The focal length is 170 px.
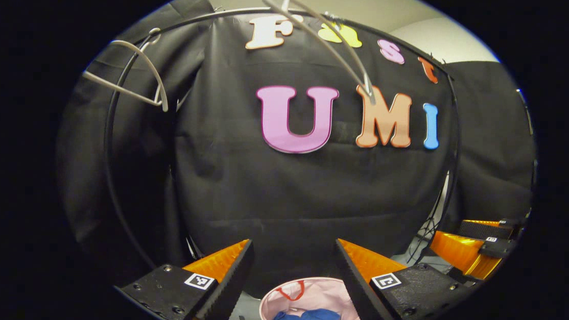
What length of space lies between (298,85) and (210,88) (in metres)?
0.35

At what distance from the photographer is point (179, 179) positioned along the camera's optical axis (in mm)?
524

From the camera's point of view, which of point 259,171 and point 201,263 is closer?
point 201,263

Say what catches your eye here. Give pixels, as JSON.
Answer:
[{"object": "curved black rail", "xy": [108, 150]}, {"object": "round pink laundry hamper", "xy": [319, 293]}]

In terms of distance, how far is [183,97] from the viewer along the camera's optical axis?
50.5 centimetres

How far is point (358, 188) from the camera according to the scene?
2.031ft

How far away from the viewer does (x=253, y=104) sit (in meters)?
0.57

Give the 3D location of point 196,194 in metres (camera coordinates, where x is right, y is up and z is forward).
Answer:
(-0.339, -0.143, 0.547)

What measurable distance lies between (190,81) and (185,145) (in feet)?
0.96

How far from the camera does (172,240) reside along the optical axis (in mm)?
431

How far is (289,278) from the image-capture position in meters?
0.64

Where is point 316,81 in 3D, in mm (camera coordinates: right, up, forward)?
(119, 351, 562)

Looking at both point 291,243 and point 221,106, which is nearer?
point 221,106

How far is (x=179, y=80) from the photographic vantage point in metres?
0.43

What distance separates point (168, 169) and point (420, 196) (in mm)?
1170

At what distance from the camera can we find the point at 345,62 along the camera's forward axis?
1.788 feet

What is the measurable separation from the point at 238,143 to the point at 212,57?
47.3cm

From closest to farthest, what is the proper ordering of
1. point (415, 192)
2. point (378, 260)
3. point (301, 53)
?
point (378, 260) → point (301, 53) → point (415, 192)
